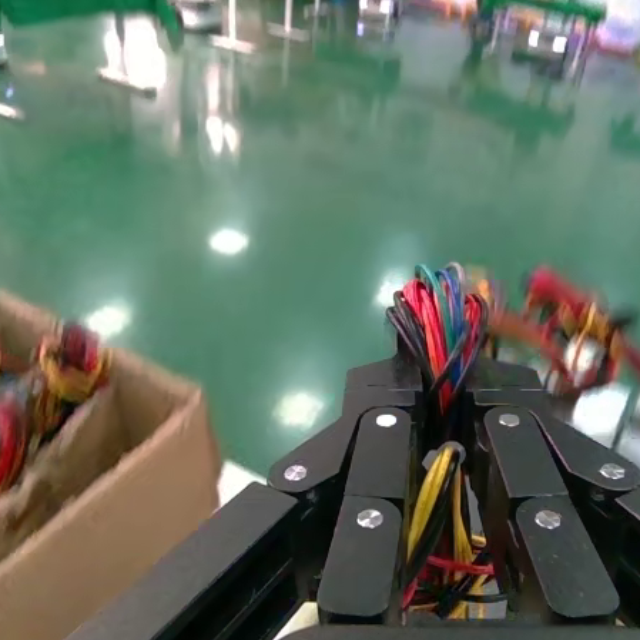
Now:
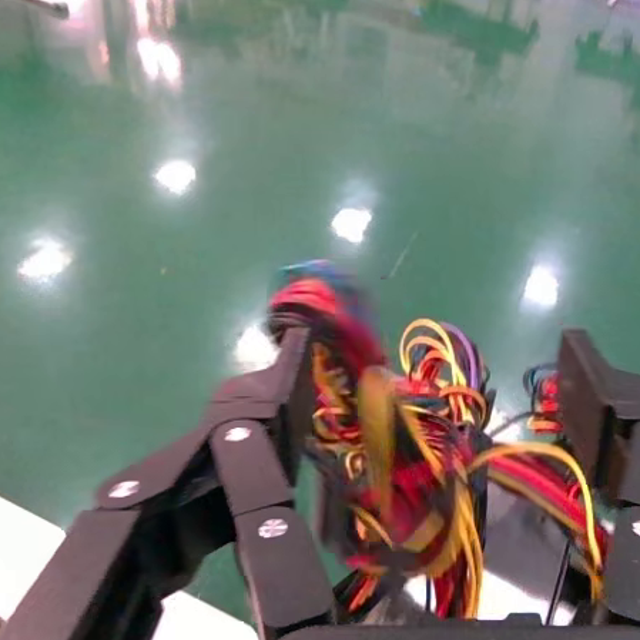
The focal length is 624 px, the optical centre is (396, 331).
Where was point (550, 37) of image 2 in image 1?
[586, 121]
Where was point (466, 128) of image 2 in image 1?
[511, 199]
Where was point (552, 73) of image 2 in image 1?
[591, 153]
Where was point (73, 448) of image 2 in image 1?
hidden
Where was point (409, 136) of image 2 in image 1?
[460, 204]
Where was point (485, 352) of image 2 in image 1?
hidden
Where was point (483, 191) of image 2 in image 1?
[526, 252]
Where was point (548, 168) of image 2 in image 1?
[585, 234]
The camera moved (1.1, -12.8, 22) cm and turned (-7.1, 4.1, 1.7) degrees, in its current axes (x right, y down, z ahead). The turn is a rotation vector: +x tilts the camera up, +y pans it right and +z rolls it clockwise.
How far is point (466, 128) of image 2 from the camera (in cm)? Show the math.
Match in image 1: (511, 199)
Lens distortion: small
With the camera's turn undone = (511, 199) rotated by (7.1, -4.1, -1.7) degrees = (463, 115)
Parallax in y = 115 - 128 = -13 px
Pixels from centre = 115 - 331 = -216 px
Depth = (focal length · move down - pixels from centre · move ahead) / parallax = (624 · (-12.8) - (-216) · 22) / (-13) = (-7987.2 - (-4752)) / (-13) = -3235.2 / (-13) = 248.9 cm
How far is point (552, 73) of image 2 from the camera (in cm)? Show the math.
Match in image 1: (591, 153)
Lens distortion: small
With the camera's turn undone = (591, 153) rotated by (7.1, -4.1, -1.7) degrees = (544, 65)
Parallax in x = 544 - 552 = -8 px, too small to triangulate
Depth by eye ≈ 301.6 cm
